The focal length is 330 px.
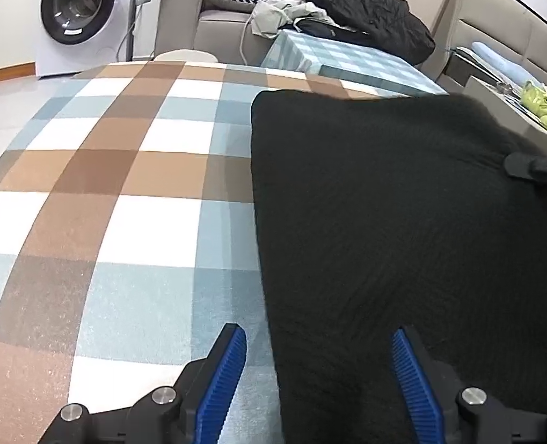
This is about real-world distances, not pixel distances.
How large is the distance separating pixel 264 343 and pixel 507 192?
22.8 centimetres

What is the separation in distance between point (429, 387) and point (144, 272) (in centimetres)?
16.4

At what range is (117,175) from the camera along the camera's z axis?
245 millimetres

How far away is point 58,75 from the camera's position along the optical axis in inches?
61.73

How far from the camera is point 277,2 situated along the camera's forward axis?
4.494ft

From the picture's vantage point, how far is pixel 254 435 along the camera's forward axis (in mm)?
130

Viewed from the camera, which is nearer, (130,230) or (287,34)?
(130,230)

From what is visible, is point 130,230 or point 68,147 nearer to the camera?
point 130,230

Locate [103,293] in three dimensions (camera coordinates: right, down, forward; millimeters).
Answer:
(-99, 38, 169)

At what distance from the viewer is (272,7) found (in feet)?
4.421

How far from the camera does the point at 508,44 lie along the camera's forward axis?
2189 mm

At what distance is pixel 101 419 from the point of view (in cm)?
6.9

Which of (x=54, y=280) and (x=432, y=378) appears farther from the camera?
(x=54, y=280)

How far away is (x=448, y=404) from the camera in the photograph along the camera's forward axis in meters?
0.066

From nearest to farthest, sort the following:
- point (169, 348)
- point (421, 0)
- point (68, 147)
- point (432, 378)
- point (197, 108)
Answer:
point (432, 378) < point (169, 348) < point (68, 147) < point (197, 108) < point (421, 0)

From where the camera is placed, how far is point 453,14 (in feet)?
6.698

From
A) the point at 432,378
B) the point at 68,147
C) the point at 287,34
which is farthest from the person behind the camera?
the point at 287,34

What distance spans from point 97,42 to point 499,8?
3.149m

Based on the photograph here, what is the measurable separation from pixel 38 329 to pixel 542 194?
0.372 meters

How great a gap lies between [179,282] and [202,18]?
64.22 inches

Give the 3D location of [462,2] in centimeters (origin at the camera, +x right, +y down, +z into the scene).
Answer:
(148.9, -190.1, 197.1)

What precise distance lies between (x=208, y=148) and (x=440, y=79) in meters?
2.784

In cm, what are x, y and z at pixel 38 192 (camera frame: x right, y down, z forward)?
(-18.8, -2.7, 21.4)
